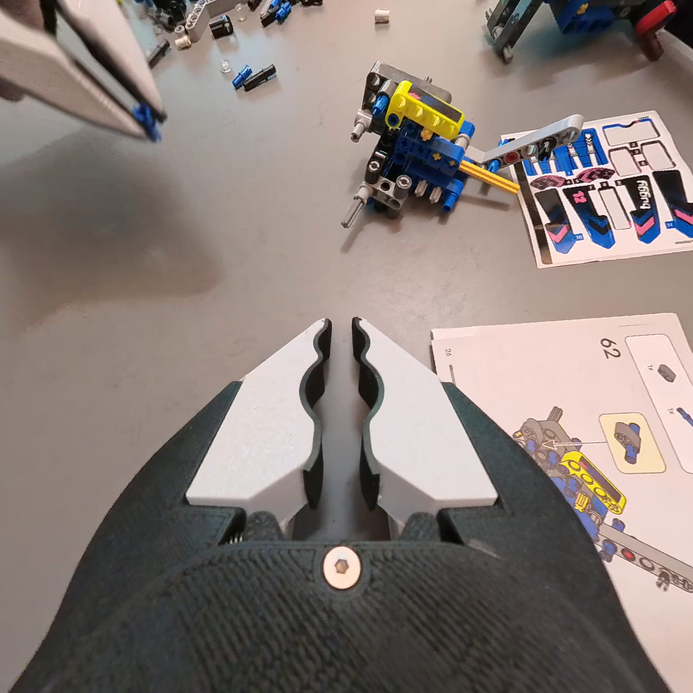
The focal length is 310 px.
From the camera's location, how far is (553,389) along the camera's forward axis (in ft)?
0.434

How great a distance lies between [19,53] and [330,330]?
134 mm

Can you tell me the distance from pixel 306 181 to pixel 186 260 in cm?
8.3

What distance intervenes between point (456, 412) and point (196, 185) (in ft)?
0.660

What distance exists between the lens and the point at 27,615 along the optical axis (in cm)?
13.4

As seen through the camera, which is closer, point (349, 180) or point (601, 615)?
point (601, 615)

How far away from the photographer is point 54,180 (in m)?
0.207

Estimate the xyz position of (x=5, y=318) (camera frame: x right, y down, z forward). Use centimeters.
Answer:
(-19.9, -1.6, 17.9)

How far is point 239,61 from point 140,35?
0.094m

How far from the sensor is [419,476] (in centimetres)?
6.8

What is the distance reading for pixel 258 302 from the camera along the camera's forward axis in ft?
0.544

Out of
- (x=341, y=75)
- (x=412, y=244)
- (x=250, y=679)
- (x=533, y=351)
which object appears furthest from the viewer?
(x=341, y=75)

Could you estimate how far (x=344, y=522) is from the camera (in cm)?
13.1

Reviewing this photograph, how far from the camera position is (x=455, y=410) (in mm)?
85

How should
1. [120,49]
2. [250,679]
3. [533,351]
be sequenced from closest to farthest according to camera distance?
[250,679]
[120,49]
[533,351]

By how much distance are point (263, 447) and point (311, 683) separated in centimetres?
4.2

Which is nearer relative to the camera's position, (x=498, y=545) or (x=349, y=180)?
(x=498, y=545)

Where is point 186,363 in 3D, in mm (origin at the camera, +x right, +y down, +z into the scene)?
(-83, 9, 160)

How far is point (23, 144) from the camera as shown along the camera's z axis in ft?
0.724

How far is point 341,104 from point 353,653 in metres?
0.249

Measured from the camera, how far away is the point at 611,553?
4.22 inches

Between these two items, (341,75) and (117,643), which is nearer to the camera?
(117,643)

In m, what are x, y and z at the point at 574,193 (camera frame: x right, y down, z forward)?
(0.117, -0.078, 0.162)
